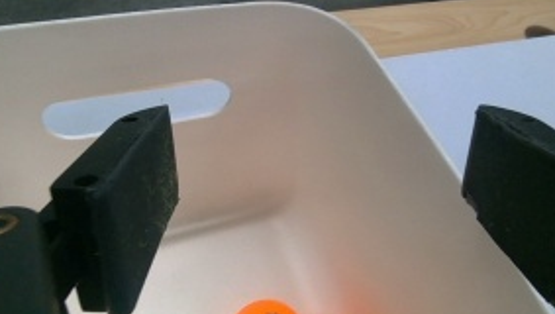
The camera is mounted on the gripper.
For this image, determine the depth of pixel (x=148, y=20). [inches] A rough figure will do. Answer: Around 7 in.
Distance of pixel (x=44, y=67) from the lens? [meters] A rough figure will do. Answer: Around 0.17 m.
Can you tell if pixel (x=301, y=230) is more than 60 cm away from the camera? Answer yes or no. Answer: No.
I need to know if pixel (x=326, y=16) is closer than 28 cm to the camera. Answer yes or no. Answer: Yes.
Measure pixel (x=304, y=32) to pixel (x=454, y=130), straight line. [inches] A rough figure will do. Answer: Around 9 in.
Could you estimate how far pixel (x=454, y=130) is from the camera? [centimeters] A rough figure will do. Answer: Around 35 cm.
